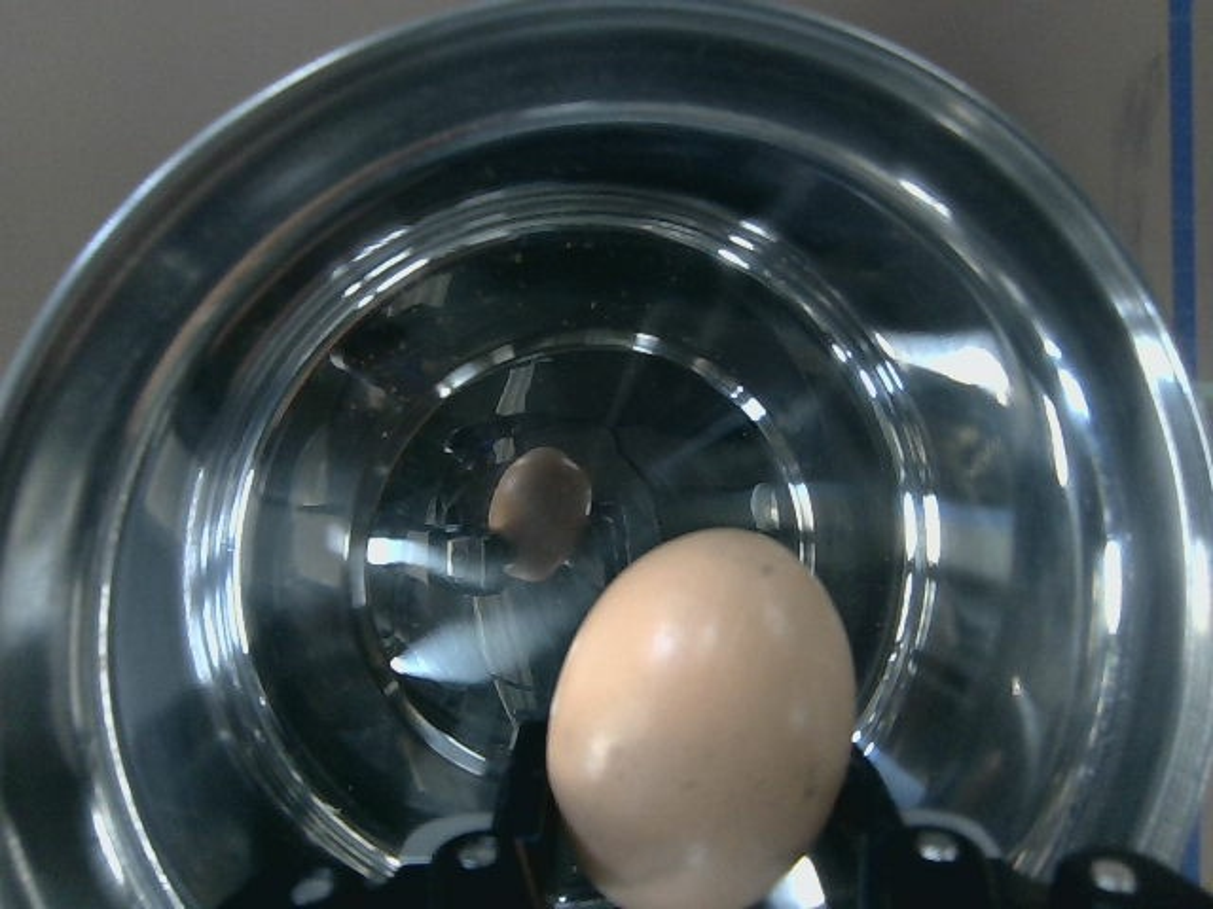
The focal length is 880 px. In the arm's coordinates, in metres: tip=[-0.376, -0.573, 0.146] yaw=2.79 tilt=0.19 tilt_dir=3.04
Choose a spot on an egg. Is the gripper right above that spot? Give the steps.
Egg: pixel (702, 724)
Where the gripper would land: (679, 771)
Gap right in the picture ≈ -0.006 m, ignoring height (the point only appears right of the landing spot because of the viewpoint)
Gap up in the picture ≈ 0.023 m
Picture right, in the arm's axes = (cos(yaw), sin(yaw)) = (cos(2.79), sin(2.79)) = (-0.939, 0.344)
Picture up, in the arm's axes = (-sin(yaw), cos(yaw)) = (-0.344, -0.939)
Move = gap right × picture right + gap up × picture up = -0.006 × (-0.939, 0.344) + 0.023 × (-0.344, -0.939) = (-0.002, -0.024) m
Target = tip + move = (-0.376, -0.573) + (-0.002, -0.024) = (-0.378, -0.597) m
Length of the move = √((-0.002)² + (-0.024)²) = 0.024 m
Lined up (within 0.02 m)? 0.024 ≥ 0.02, so no
